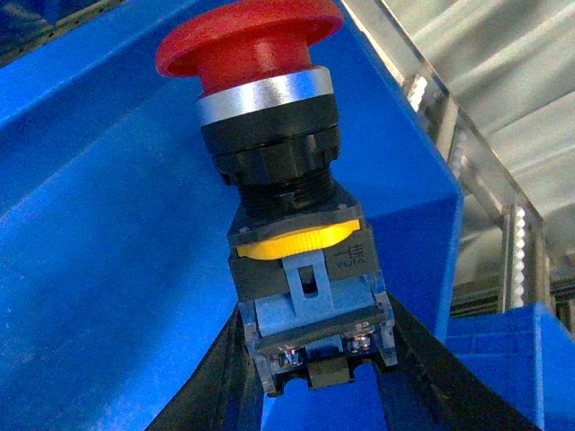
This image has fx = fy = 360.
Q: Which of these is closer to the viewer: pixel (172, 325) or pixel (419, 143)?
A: Pixel (172, 325).
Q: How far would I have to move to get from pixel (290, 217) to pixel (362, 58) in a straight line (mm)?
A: About 337mm.
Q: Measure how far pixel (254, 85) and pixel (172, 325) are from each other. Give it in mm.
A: About 305mm.
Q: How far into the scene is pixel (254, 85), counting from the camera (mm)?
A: About 66mm.
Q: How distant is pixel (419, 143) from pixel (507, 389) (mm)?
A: About 300mm.
